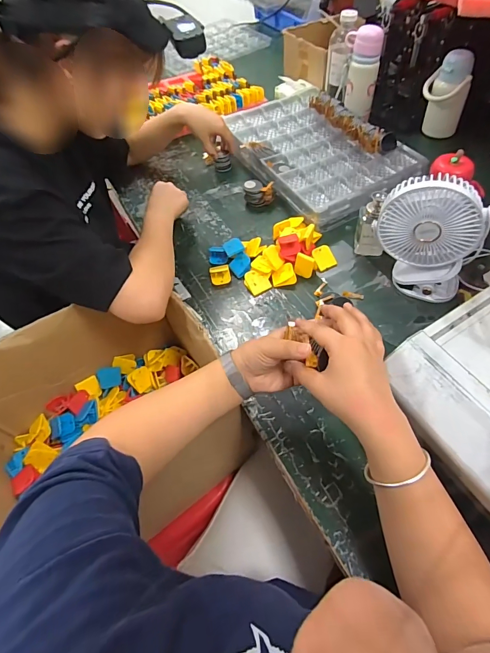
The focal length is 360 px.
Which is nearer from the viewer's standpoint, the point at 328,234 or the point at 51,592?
the point at 51,592

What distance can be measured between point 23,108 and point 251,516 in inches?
27.98

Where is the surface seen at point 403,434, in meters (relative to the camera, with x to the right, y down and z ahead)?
(0.149, 0.099, 0.334)

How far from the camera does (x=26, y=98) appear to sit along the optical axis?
0.524 metres

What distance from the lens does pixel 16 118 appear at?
0.531m

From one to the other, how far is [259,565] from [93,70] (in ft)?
2.451

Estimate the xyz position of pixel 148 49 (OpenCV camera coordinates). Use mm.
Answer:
(-145, -421, 534)

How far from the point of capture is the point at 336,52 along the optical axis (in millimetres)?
886

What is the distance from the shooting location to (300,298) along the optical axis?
629 millimetres

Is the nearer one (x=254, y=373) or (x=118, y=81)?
(x=254, y=373)

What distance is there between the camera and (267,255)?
65.4 cm

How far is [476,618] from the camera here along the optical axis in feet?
0.987

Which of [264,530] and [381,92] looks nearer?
[264,530]

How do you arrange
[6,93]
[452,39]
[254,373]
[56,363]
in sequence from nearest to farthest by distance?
1. [254,373]
2. [6,93]
3. [56,363]
4. [452,39]

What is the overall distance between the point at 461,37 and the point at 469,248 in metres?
0.720

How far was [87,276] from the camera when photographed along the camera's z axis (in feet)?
1.739

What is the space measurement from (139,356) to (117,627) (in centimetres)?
57.5

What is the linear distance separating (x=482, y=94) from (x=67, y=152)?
3.120 ft

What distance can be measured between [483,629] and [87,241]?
0.590 metres

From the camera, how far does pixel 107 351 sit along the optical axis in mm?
710

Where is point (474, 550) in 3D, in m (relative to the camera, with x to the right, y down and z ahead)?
(0.206, 0.199, 0.322)

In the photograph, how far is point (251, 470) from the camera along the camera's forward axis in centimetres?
67.2

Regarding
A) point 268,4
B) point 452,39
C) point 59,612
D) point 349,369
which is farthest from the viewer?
point 268,4
